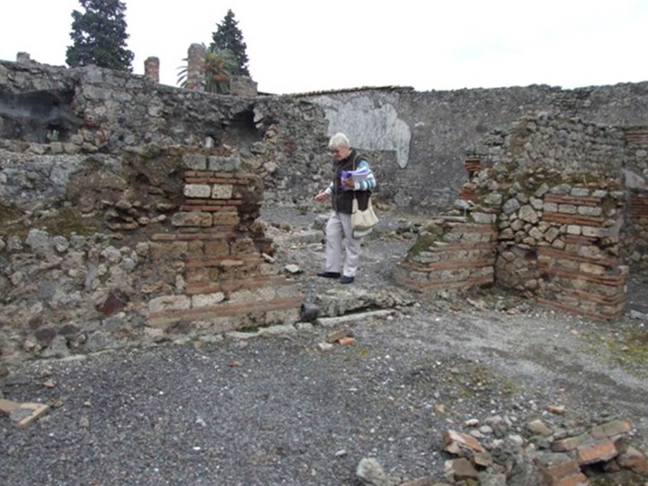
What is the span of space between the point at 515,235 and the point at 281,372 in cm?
429

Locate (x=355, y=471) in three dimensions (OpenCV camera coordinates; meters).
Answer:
(0.17, 1.25, 3.07)

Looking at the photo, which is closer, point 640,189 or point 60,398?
point 60,398

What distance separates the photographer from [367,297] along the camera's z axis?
19.1 ft

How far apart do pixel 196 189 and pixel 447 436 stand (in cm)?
261

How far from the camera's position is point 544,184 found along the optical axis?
7.07 meters

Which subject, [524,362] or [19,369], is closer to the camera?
[19,369]

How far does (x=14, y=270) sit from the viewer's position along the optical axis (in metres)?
3.78

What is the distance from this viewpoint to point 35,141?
30.3ft

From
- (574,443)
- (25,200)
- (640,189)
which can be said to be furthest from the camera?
(640,189)

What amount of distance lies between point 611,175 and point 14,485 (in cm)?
1117

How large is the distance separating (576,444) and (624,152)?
9.23 m

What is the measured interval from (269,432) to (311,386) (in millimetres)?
683

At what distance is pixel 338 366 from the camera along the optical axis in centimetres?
433

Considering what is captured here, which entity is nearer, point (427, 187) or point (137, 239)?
point (137, 239)

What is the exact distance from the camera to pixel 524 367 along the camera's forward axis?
4.74 meters

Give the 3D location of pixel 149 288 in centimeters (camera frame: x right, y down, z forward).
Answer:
(-133, 35, 430)

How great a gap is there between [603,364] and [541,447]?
6.59ft

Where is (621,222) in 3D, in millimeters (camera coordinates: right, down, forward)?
(3606, -254, 6739)

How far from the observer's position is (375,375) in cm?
425

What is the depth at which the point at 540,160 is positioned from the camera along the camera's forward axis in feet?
32.1

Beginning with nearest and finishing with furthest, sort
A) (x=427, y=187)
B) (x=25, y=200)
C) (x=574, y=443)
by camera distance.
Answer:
1. (x=574, y=443)
2. (x=25, y=200)
3. (x=427, y=187)

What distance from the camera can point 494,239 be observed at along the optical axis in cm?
732
